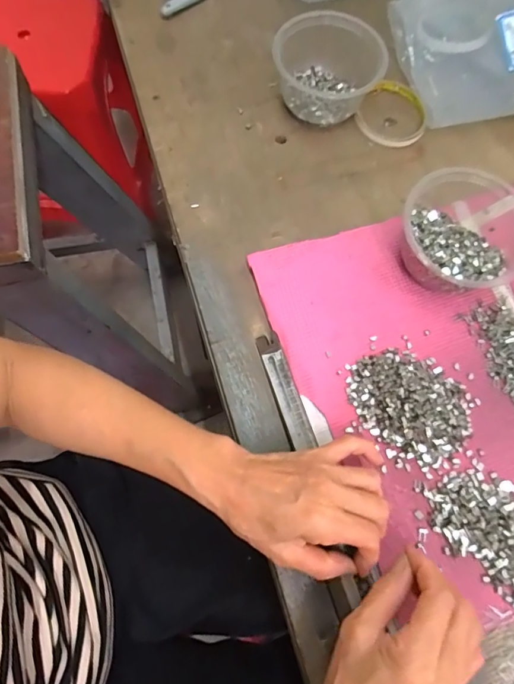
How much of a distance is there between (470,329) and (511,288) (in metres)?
0.066

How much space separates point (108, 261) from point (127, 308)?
0.453ft

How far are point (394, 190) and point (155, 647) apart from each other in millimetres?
562

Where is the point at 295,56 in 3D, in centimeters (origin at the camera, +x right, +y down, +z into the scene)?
(4.3, -31.7, 48.7)

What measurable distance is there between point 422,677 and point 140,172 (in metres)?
1.118

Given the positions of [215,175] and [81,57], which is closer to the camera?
[215,175]

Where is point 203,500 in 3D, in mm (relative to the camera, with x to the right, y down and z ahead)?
(-38, 115, 318)

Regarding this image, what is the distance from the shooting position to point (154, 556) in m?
0.455

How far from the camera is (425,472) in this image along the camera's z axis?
37.0 centimetres

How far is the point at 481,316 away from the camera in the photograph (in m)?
0.418

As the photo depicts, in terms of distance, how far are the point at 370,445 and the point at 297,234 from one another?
22.4 centimetres

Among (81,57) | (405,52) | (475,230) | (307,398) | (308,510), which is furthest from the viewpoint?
(81,57)

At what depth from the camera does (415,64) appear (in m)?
0.497

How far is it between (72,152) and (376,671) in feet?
2.477

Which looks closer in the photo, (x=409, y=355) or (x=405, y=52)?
(x=409, y=355)

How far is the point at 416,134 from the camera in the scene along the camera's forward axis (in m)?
0.490

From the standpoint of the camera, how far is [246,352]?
1.336 ft

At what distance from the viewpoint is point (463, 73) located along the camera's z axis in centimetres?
50.5

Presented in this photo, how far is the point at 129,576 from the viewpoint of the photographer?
0.453 m

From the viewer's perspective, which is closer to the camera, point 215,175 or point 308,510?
point 308,510

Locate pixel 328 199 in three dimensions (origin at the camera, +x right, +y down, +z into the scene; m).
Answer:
(0.076, -0.152, 0.468)

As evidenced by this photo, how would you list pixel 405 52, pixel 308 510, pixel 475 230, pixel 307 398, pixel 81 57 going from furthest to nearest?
pixel 81 57
pixel 405 52
pixel 475 230
pixel 307 398
pixel 308 510

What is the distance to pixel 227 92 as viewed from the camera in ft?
1.637
